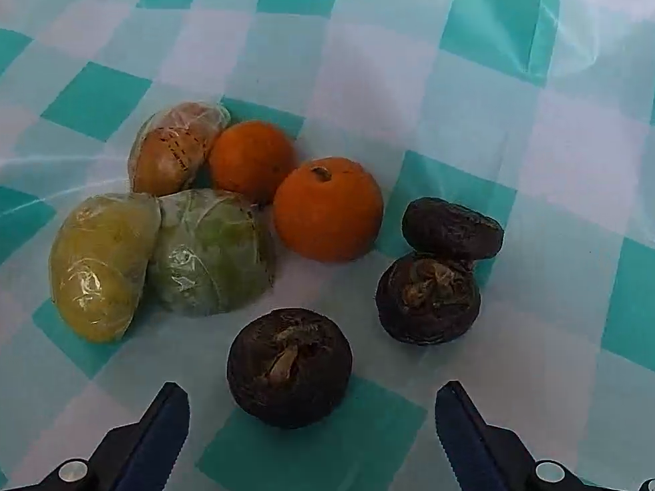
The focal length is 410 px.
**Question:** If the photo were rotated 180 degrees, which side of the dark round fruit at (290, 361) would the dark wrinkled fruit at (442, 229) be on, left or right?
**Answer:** left

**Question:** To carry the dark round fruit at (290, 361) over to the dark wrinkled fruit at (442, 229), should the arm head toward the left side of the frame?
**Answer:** no

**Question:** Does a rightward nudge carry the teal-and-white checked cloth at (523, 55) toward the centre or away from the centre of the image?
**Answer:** away from the centre

